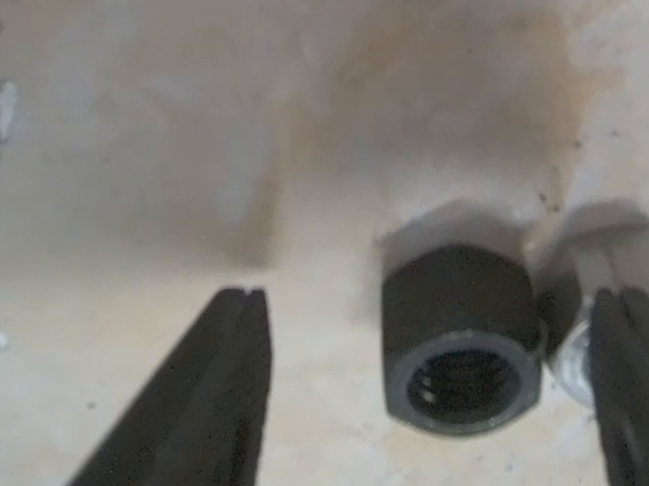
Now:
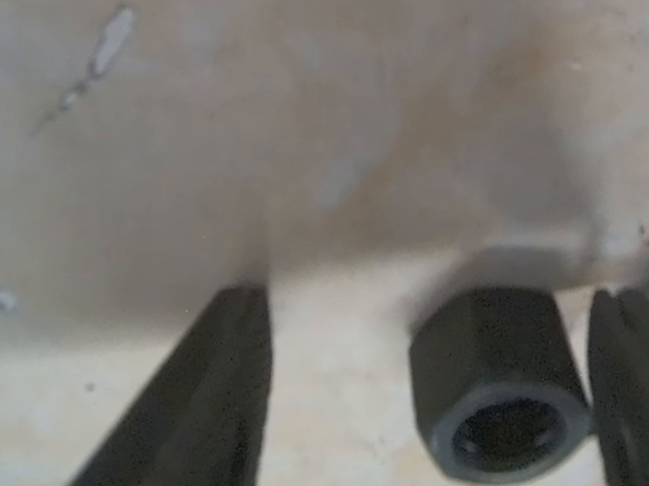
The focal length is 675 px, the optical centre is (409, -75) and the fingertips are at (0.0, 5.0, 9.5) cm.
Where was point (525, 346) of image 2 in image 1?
[455, 303]
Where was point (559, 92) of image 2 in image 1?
[409, 83]
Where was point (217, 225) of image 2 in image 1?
[147, 250]
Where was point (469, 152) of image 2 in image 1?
[346, 150]
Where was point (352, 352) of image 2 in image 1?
[307, 348]
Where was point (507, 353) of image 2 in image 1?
[440, 313]
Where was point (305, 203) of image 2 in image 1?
[216, 219]
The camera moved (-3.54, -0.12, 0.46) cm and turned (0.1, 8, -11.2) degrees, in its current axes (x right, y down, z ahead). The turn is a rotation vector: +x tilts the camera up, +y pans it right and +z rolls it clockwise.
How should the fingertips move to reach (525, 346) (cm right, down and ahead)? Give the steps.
Match in image 1: (455, 303)
Lens distortion: small
Corrected for the turn = (455, 303) rotated by (-0.1, -8, 11.2) degrees = (286, 300)
Parallax in x = 286 − 525 = -239 px
Pixels from centre = 286 − 409 = -123 px
Depth = (focal length × move right − pixels from centre × move ahead) ÷ parallax = (675 × (-3.54) − (-123) × 0.46) ÷ (-239) = (-2389.5 − (-56.58)) ÷ (-239) = -2332.92 ÷ (-239) = 9.8 cm
Right of the camera ≈ 1.7 cm
Down from the camera ≈ 5.7 cm
Offset = (right, down, depth) − fingertips = (1.7, 5.7, 9.8) − (0.0, 5.0, 9.5) = (1.7, 0.7, 0.3) cm
Would closing now pinch that exact spot? yes
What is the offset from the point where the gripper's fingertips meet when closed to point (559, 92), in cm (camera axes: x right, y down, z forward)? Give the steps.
Match in image 1: (409, 83)
Lens distortion: small
Corrected for the turn = (409, 83) rotated by (-0.1, -8, 11.2) degrees = (283, 74)
Parallax in x = 283 − 559 = -276 px
Pixels from centre = 283 − 409 = -126 px
Depth = (focal length × move right − pixels from centre × move ahead) ÷ parallax = (675 × (-3.54) − (-126) × 0.46) ÷ (-276) = (-2389.5 − (-57.96)) ÷ (-276) = -2331.54 ÷ (-276) = 8.4 cm
Right of the camera ≈ 1.9 cm
Down from the camera ≈ 1.9 cm
Offset = (right, down, depth) − fingertips = (1.9, 1.9, 8.4) − (0.0, 5.0, 9.5) = (1.9, -3.1, -1.1) cm
Would closing now pinch that exact spot? no
